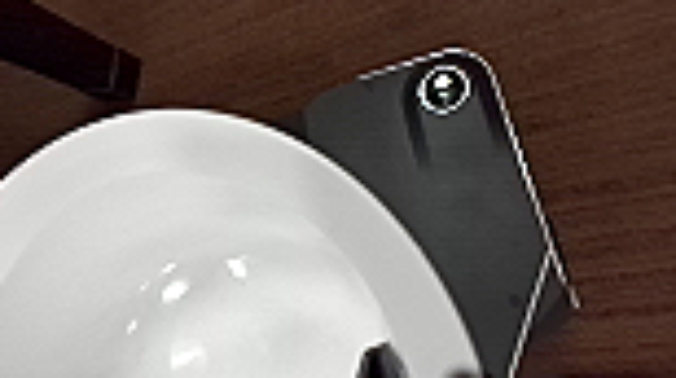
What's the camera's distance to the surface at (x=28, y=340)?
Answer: 155 mm.
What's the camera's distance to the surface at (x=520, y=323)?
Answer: 360 mm.
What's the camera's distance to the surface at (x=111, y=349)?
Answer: 163 mm.
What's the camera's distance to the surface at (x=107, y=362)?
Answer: 162 mm.
